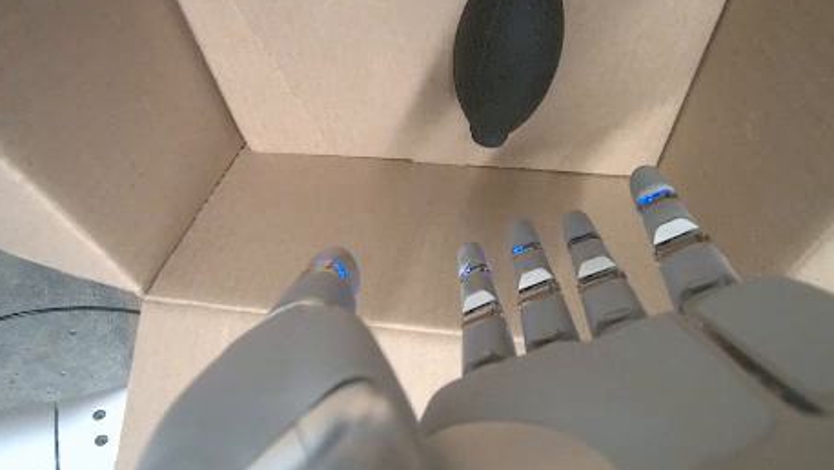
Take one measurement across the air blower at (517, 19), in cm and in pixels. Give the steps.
Physical span: about 5.0 cm
Opposite edges: (461, 15), (563, 23)
Span in pixels = sqrt((563 - 461)^2 + (23 - 15)^2) = 102 px
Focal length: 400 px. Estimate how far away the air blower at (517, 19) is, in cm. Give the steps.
Distance from the camera = focal length * physical span / span in pixels = 400 * 5.0 / 102 = 19.6 cm
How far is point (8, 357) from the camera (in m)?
0.633
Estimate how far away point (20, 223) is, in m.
0.195
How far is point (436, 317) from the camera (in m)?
0.218
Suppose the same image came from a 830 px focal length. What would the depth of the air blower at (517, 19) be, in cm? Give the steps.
Distance from the camera = focal length * physical span / span in pixels = 830 * 5.0 / 102 = 40.7 cm
